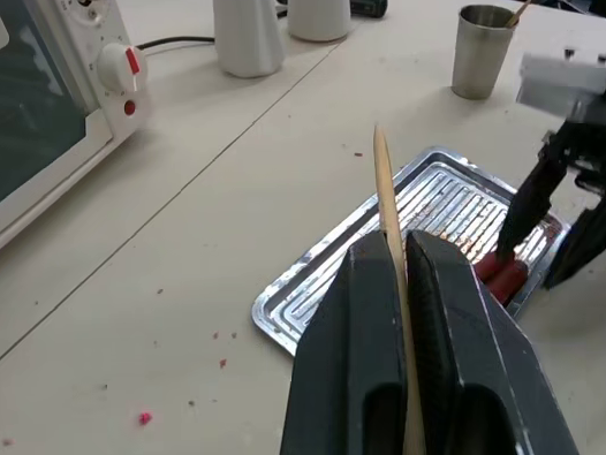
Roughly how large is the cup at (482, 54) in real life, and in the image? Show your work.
Physical span ~ 9.6 cm
Edges: (477, 98), (488, 4)
Span in the image = sqrt((488 - 477)**2 + (98 - 4)**2) = 95 px
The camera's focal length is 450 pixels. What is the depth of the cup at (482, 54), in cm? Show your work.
Depth = focal length * physical span / span in the image = 450 * 9.6 / 95 = 45.5 cm
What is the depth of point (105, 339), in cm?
28.6
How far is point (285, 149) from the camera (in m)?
0.43
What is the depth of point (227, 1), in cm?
45.9
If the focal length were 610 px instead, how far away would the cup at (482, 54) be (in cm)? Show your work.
Depth = focal length * physical span / span in the image = 610 * 9.6 / 95 = 61.6 cm
